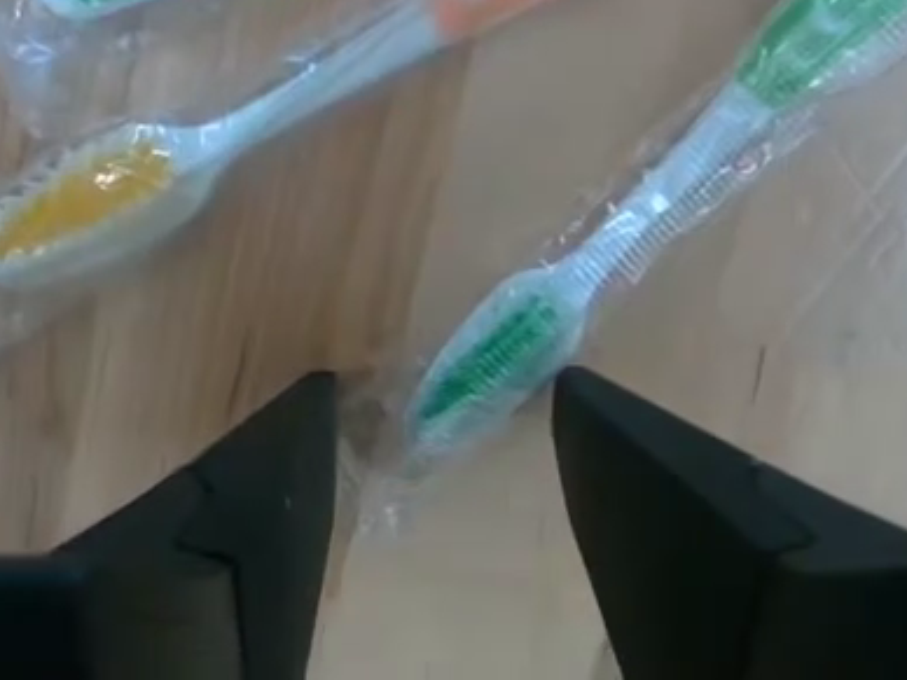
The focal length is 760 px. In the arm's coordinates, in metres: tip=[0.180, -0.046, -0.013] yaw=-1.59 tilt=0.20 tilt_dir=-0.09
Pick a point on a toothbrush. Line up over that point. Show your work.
Toothbrush: at (94, 202)
Going straight down, the gripper lands at: (451, 390)
Offset right in the picture ≈ -0.051 m
Offset up in the picture ≈ 0.028 m
Picture right, in the arm's axes = (cos(yaw), sin(yaw)) = (cos(-1.59), sin(-1.59)) = (-0.019, -1.000)
Picture up, in the arm's axes = (-sin(yaw), cos(yaw)) = (1.000, -0.019)
Move = offset right · picture right + offset up · picture up = -0.051 · (-0.019, -1.000) + 0.028 · (1.000, -0.019) = (0.029, 0.050) m
New position = tip + move = (0.180, -0.046) + (0.029, 0.050) = (0.209, 0.004) m
Length of the move = √(0.029² + 0.050²) = 0.058 m
Lined up before the move (within 0.02 m)? 0.058 ≥ 0.02, so no
